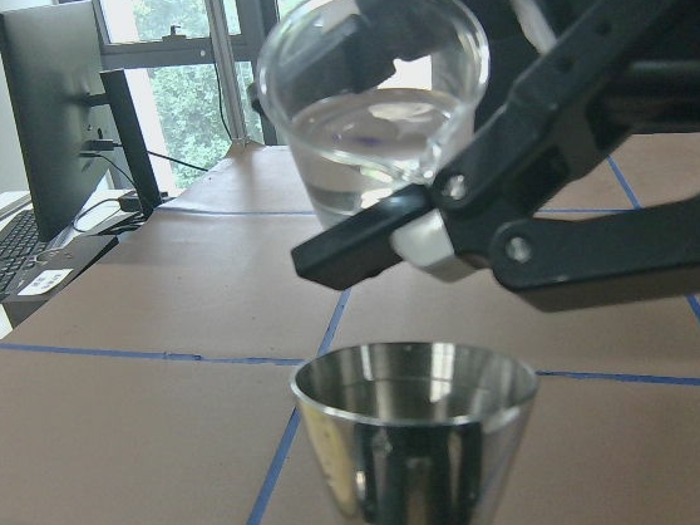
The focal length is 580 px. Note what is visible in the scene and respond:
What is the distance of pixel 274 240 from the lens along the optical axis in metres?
0.896

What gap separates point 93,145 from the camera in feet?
3.536

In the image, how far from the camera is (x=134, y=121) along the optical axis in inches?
42.61

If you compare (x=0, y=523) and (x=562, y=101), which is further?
(x=0, y=523)

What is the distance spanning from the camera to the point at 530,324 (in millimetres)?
633

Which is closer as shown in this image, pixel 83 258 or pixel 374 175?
pixel 374 175

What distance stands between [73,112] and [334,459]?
98.5cm

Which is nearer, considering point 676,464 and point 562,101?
point 562,101

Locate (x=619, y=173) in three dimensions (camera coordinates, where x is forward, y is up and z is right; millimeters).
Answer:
(1006, 154, 468)

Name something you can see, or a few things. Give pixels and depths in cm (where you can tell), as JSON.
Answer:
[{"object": "clear plastic cup", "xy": [376, 103]}, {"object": "shiny steel double-cone jigger", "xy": [412, 447], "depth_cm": 16.1}]

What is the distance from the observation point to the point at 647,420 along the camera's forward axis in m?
0.492

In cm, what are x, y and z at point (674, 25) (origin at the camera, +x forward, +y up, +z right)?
(10.7, 4.4, 6.0)

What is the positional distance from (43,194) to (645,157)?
1.016 m

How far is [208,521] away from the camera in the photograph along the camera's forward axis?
0.445m

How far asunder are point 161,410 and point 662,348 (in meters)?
0.499

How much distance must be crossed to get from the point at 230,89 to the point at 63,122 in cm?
41.4

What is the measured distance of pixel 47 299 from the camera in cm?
86.7

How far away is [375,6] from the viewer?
0.469 ft
